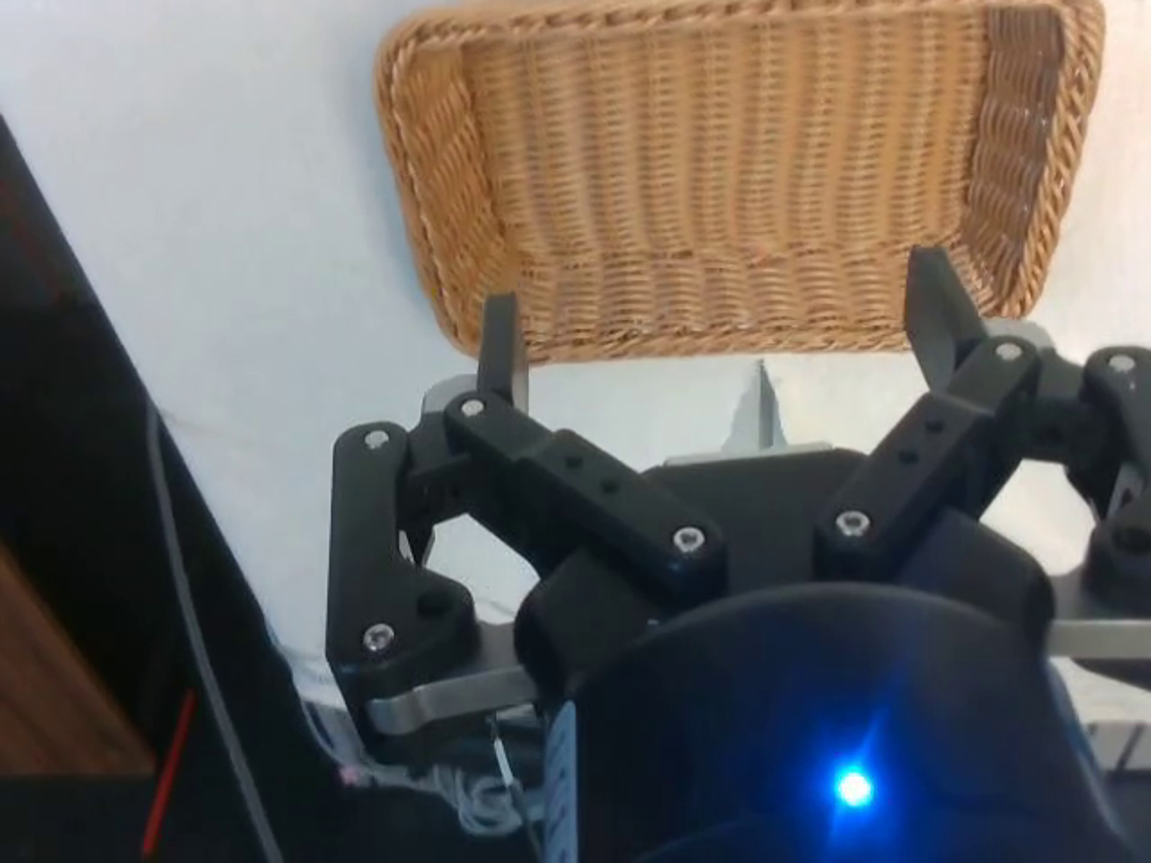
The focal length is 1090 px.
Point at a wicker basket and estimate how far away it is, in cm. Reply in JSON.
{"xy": [720, 180], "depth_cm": 54.2}
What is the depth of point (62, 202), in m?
0.584
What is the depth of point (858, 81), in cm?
50.6
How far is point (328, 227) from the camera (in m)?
0.589
